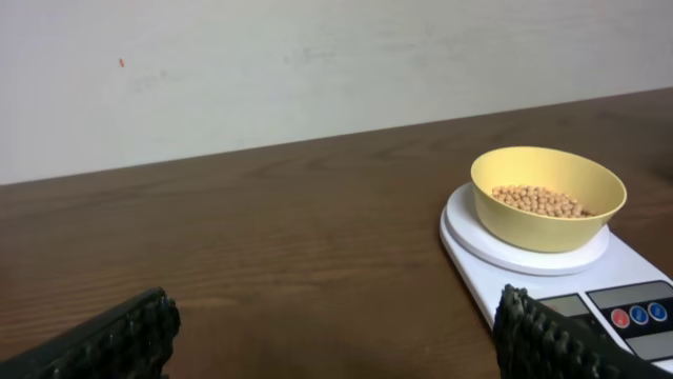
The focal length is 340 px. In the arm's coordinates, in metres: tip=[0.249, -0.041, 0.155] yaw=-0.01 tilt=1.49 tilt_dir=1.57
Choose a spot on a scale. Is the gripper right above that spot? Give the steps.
Scale: at (596, 282)
Going straight down, the gripper lands: below the picture
Gap right in the picture: about 0.197 m
Gap up in the picture: about 0.130 m
Picture right, in the arm's axes = (cos(yaw), sin(yaw)) = (cos(-0.01), sin(-0.01)) = (1.000, -0.010)
Picture up, in the arm's axes = (-sin(yaw), cos(yaw)) = (0.010, 1.000)
Move = gap right * picture right + gap up * picture up = 0.197 * (1.000, -0.010) + 0.130 * (0.010, 1.000) = (0.198, 0.128) m
Target = tip + move = (0.249, -0.041) + (0.198, 0.128) = (0.447, 0.087) m
Length of the move = sqrt(0.198^2 + 0.128^2) = 0.236 m
Lined up (within 0.02 m)? 0.236 >= 0.02, so no
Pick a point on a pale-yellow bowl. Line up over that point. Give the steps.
Pale-yellow bowl: at (557, 170)
Going straight down, the gripper lands: below the picture
Gap right in the picture: about 0.203 m
Gap up in the picture: about 0.223 m
Picture right, in the arm's axes = (cos(yaw), sin(yaw)) = (cos(-0.01), sin(-0.01)) = (1.000, -0.010)
Picture up, in the arm's axes = (-sin(yaw), cos(yaw)) = (0.010, 1.000)
Move = gap right * picture right + gap up * picture up = 0.203 * (1.000, -0.010) + 0.223 * (0.010, 1.000) = (0.205, 0.221) m
Target = tip + move = (0.249, -0.041) + (0.205, 0.221) = (0.454, 0.180) m
Length of the move = sqrt(0.205^2 + 0.221^2) = 0.301 m
Lined up already (within 0.02 m)? 0.301 >= 0.02, so no
